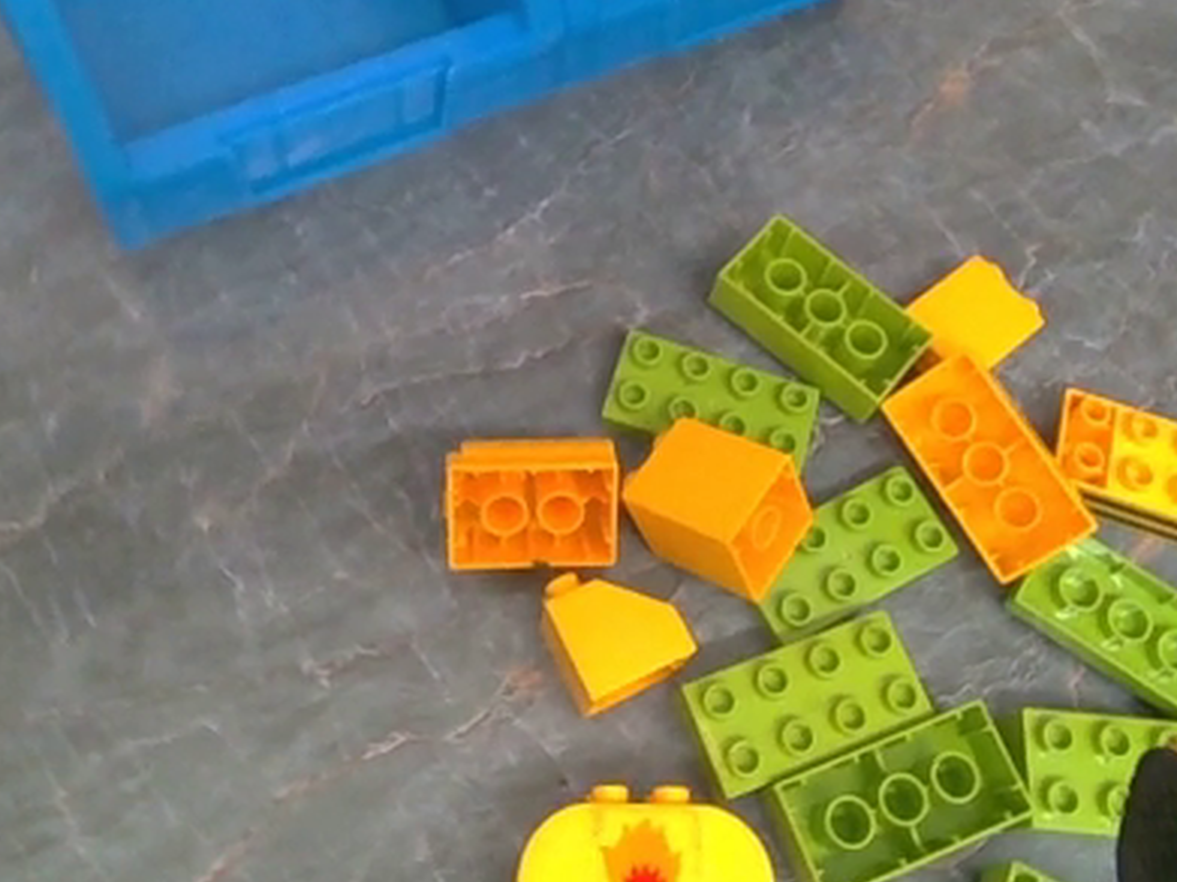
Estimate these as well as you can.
**Question:** If something were placed exactly halfway between the orange lego at (958, 422) and the small orange plastic brick at (717, 504), would it appear to the left of the orange lego at (958, 422)?
**Answer:** yes

**Question:** If the orange lego at (958, 422) and the small orange plastic brick at (717, 504) were packed into a tray keeping their left-to-right order from the photo, which end would the orange lego at (958, 422) go in, left or right?
**Answer:** right

